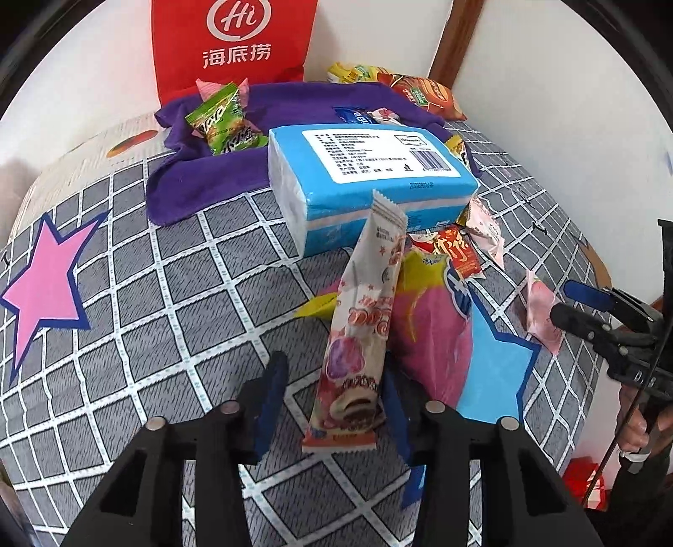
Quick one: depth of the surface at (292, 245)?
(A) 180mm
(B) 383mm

A

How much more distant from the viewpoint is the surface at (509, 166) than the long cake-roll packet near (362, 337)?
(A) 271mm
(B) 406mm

A

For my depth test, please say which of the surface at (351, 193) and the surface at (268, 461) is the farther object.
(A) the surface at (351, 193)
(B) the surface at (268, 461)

A

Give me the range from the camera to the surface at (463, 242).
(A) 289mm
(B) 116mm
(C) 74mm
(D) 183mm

D

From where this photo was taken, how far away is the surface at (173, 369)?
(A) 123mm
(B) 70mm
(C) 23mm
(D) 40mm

A

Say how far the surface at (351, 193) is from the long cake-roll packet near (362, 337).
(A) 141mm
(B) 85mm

B

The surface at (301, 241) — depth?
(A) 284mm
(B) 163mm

B

